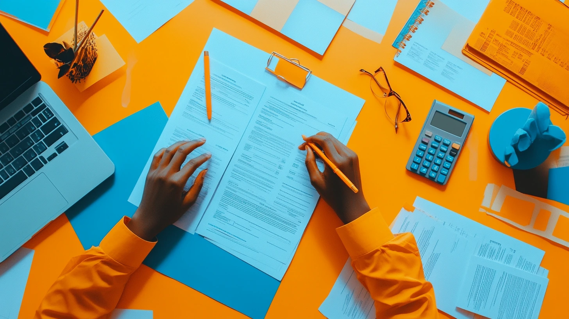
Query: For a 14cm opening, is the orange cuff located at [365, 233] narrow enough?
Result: yes
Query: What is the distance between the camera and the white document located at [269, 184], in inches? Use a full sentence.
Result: The white document located at [269, 184] lies at roughly 25.9in from the camera.
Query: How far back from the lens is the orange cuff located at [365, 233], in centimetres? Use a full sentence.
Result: The orange cuff located at [365, 233] has a depth from the camera of 62.0cm.
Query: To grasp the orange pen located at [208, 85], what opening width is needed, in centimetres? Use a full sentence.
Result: The breadth of the orange pen located at [208, 85] is about 0.9cm.
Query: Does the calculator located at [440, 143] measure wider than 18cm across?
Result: no
